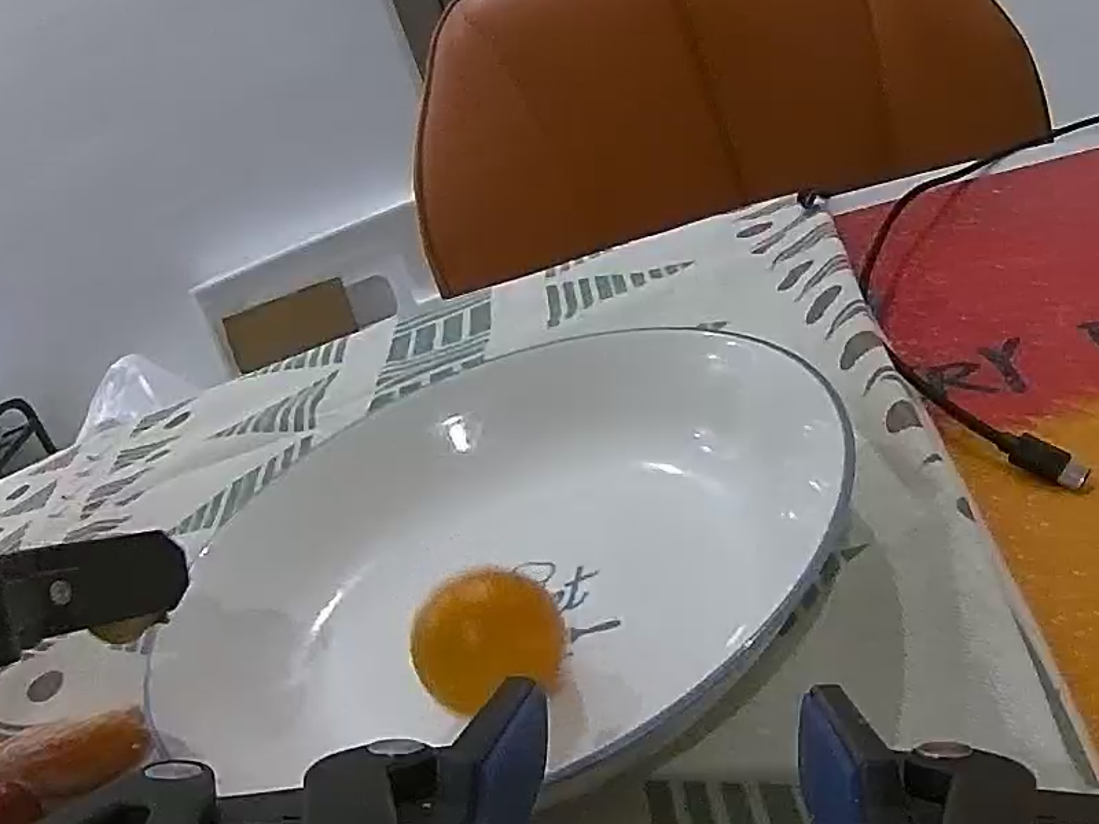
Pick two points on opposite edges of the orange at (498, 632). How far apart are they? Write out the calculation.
True span ≈ 3.9 cm
Edge pixels: (412, 662), (560, 611)
Apparent span = √((560 - 412)² + (662 - 611)²) = 157 px
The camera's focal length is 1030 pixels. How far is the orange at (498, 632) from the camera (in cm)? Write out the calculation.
Depth = focal length × true span / apparent span = 1030 × 3.9 / 157 = 25.6 cm
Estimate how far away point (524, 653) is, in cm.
23.8
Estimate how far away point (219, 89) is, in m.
1.571
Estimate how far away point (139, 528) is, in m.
0.428
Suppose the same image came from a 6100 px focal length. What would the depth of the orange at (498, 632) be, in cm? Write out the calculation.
Depth = focal length × true span / apparent span = 6100 × 3.9 / 157 = 151.5 cm
